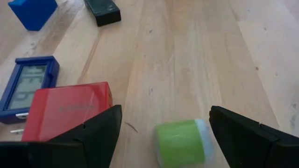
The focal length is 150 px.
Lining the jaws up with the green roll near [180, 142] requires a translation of 1 centimetre to the right and 2 centimetres down.
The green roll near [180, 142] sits 11 centimetres from the camera.
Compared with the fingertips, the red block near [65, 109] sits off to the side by 7 centimetres to the left.
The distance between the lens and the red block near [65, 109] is 11 centimetres.
